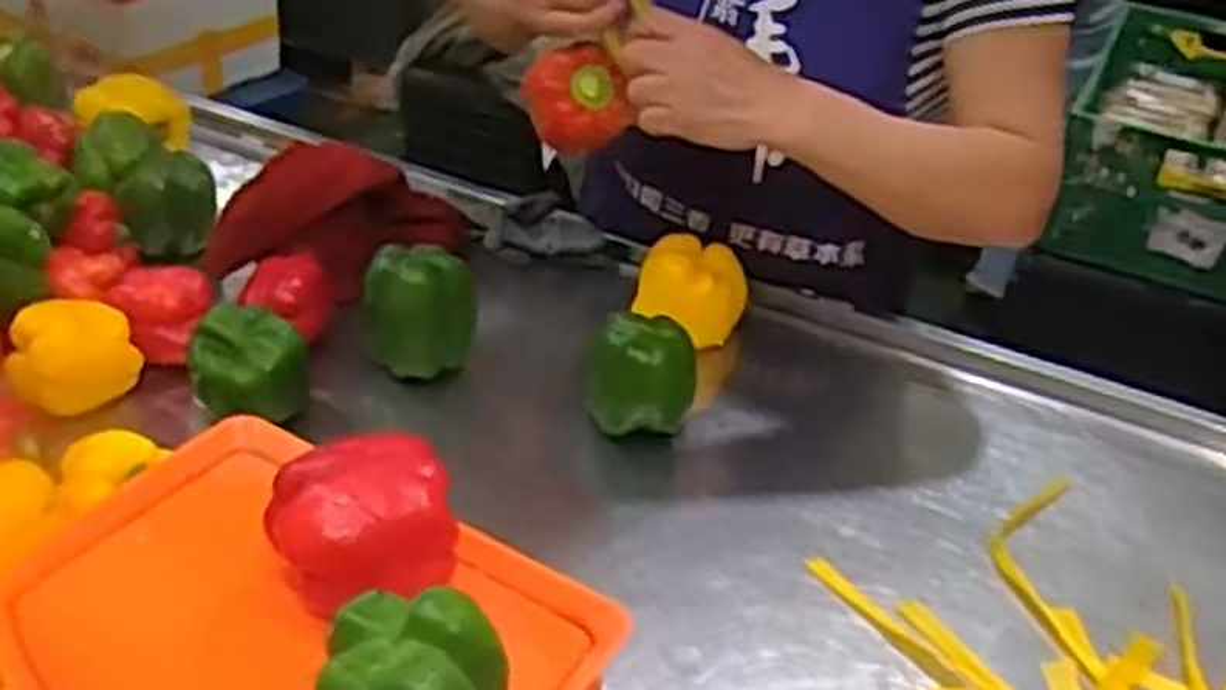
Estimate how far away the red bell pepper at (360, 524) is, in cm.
62.7
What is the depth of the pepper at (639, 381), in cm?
98.0
